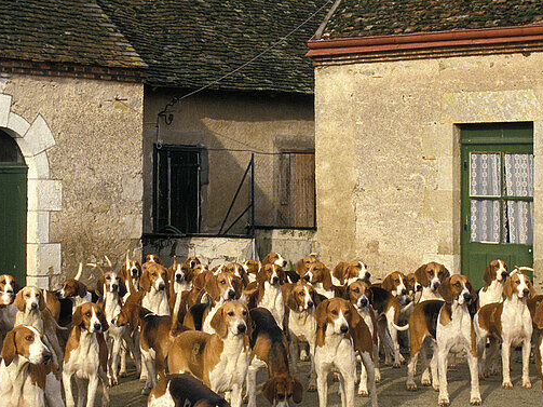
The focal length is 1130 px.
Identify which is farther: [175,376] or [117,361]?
[117,361]

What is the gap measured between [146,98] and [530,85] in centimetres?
620

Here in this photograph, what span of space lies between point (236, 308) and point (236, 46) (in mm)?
11019

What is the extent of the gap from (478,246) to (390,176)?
1.38 m

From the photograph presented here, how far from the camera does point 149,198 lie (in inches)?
683

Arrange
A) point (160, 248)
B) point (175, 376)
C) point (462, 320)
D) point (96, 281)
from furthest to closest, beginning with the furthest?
point (160, 248)
point (96, 281)
point (462, 320)
point (175, 376)

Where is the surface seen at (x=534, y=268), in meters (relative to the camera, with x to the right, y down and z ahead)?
(3.04, 0.75, 13.29)

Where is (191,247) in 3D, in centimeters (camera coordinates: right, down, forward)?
(-116, 64, 1636)

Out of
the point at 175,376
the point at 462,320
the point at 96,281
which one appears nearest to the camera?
the point at 175,376

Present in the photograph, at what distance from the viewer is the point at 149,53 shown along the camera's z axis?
17376 mm

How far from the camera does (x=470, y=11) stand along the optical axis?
1362 cm

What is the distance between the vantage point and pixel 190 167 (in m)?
17.8

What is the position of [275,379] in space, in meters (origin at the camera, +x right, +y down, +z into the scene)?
(0.03, 1.42, 9.16)

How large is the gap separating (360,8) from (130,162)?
140 inches

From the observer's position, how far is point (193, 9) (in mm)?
19228

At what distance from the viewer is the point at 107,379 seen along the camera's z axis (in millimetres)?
10220

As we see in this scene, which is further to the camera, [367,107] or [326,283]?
[367,107]

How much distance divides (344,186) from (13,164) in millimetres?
4151

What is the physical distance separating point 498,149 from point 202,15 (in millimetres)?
7196

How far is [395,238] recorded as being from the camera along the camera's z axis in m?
14.2

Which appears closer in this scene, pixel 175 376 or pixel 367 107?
pixel 175 376

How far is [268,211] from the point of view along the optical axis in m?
19.0

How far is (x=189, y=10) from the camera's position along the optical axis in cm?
1912
